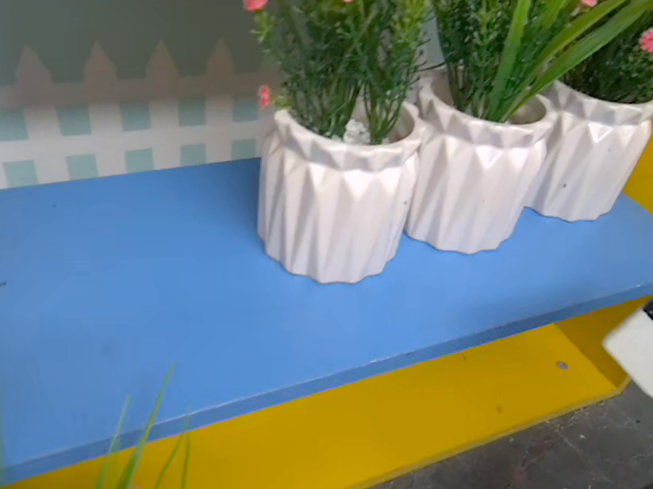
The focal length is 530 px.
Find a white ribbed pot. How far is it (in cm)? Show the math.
Pixel: (333, 193)
Edge pixels: (259, 184), (410, 196)
Apparent size = √((410 - 259)² + (196 - 184)²) = 151 px
Actual size ≈ 8.4 cm
Distance from the camera = focal length · actual size / apparent size = 530 · 8.4 / 151 = 29.5 cm
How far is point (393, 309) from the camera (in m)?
0.306
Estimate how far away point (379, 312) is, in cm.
30.3
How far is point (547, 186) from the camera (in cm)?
37.7
